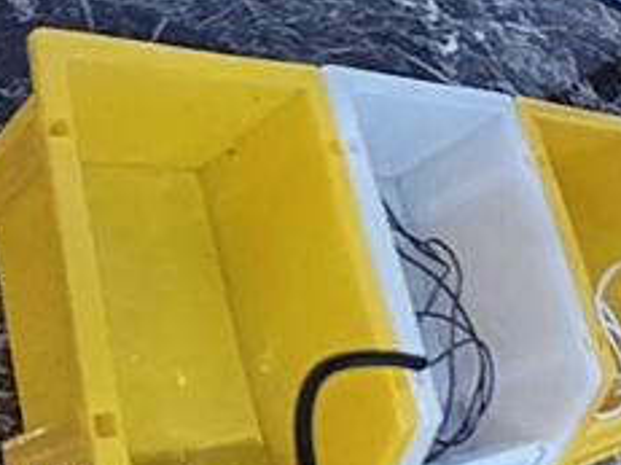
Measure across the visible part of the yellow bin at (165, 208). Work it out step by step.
Real size ≈ 12.5 cm
Opposite edges: (12, 335), (374, 279)
Size in pixels = √((374 - 12)² + (335 - 279)²) = 366 px
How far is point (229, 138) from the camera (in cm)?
36.7
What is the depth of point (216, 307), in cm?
36.9
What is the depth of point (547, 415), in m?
0.393
